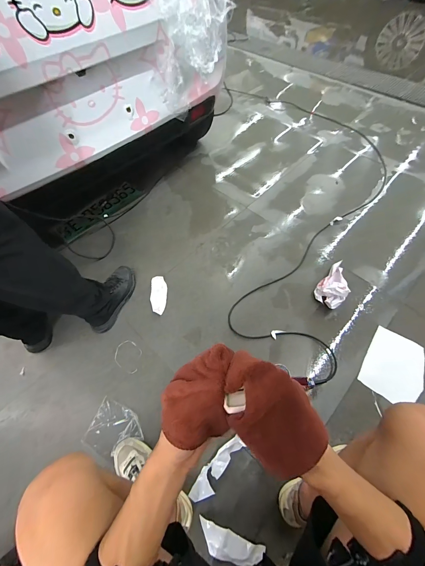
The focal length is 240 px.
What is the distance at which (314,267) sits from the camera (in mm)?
1050

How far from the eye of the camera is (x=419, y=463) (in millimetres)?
318

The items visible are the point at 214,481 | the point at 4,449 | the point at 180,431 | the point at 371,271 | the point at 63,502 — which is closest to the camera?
the point at 180,431

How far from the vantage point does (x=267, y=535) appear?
637 mm

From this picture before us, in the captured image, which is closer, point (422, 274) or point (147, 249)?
point (147, 249)

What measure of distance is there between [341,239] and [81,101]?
1.095m

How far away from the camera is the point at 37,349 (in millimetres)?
887

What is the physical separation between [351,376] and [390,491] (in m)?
0.519

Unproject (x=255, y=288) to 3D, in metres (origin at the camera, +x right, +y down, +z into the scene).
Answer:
(0.177, 0.022, 1.008)

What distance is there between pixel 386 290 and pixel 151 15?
46.38 inches

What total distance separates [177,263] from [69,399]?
0.635 m

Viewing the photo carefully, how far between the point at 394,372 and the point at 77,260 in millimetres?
1356

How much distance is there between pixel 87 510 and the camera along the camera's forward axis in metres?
0.305

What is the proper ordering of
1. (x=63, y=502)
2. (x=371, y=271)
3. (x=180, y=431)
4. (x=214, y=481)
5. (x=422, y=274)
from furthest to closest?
(x=422, y=274) > (x=371, y=271) > (x=214, y=481) > (x=63, y=502) > (x=180, y=431)

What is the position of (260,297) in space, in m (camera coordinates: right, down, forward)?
(0.195, 0.059, 0.991)

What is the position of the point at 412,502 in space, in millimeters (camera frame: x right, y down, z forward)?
(259, 285, 317)

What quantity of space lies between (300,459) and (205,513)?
0.611 meters

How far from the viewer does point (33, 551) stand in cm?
27.4

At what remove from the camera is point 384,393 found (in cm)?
86.8

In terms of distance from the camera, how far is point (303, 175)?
133.8cm

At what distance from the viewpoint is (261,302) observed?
0.980m

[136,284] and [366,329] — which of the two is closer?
[366,329]

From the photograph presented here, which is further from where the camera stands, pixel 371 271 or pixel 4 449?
pixel 371 271
